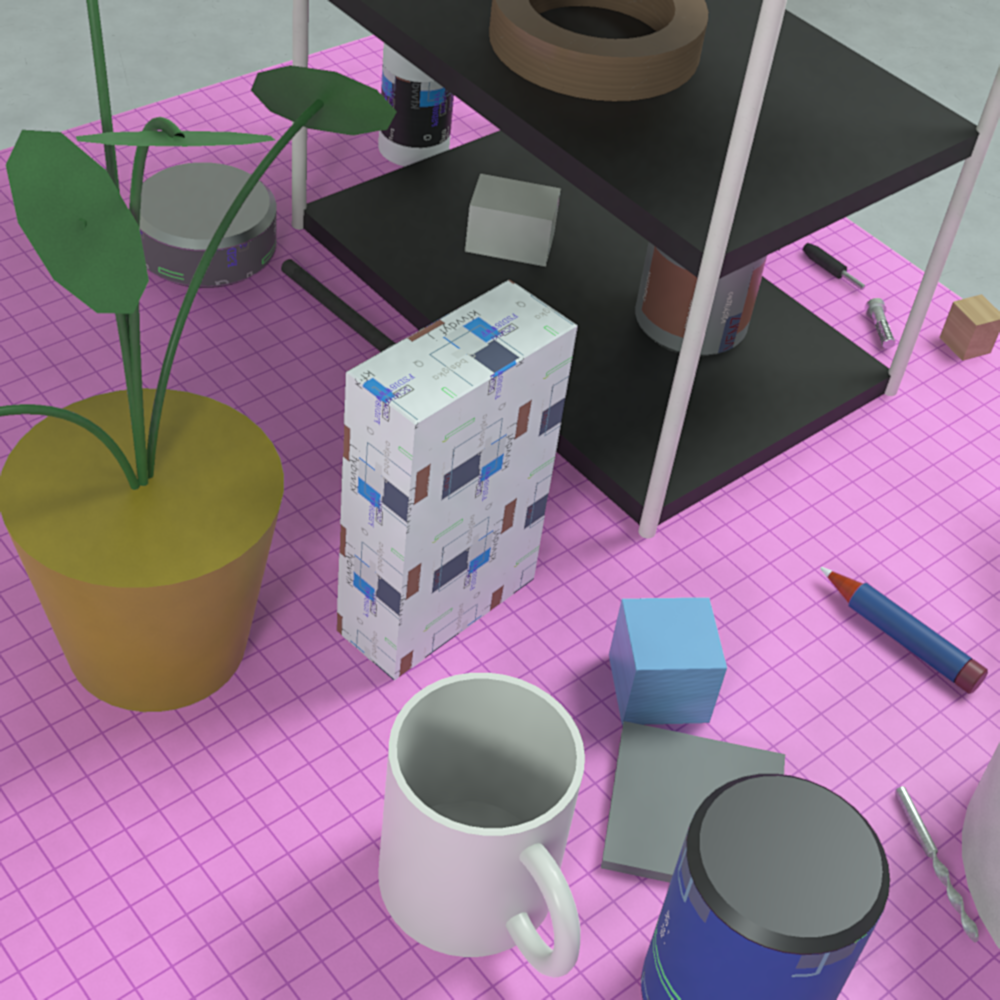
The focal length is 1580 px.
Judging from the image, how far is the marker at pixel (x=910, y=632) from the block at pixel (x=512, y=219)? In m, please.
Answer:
0.338 meters
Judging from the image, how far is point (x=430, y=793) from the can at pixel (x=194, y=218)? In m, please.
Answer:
0.400 meters
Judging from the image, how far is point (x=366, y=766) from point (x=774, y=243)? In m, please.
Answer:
0.301 meters
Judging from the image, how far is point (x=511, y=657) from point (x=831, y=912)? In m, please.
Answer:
0.243 meters
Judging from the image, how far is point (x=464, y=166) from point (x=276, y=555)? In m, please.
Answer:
0.343 meters
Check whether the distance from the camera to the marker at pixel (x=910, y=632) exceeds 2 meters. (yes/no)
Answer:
no
